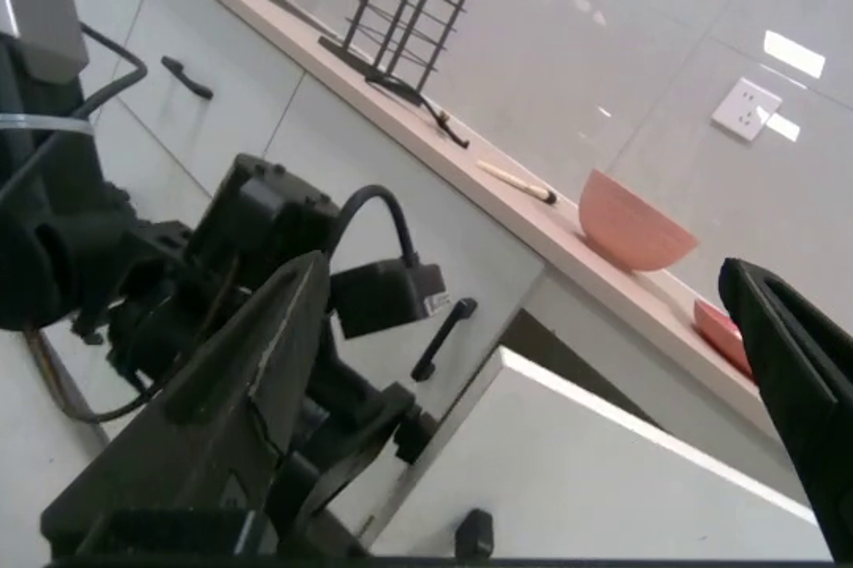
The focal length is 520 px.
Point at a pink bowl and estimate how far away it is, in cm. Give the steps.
Pixel: (635, 236)
Opposite edges: (580, 198), (673, 263)
Apparent size = √((673 - 580)² + (263 - 198)²) = 113 px
Physical size ≈ 12.0 cm
Distance = focal length × physical size / apparent size = 520 × 12.0 / 113 = 55.2 cm
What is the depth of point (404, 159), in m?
0.536
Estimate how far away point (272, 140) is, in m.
0.637
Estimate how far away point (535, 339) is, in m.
0.485
